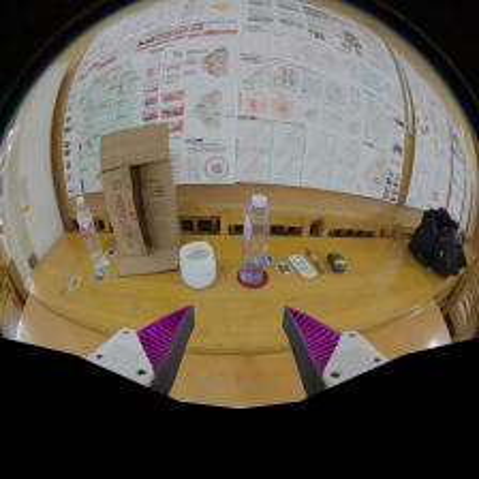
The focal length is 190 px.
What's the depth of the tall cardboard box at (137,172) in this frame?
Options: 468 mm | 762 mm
468 mm
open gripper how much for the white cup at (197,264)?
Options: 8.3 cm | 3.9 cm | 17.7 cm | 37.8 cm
8.3 cm
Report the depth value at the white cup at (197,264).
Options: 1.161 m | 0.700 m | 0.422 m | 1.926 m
0.422 m
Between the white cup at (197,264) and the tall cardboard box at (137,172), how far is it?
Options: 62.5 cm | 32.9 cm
32.9 cm
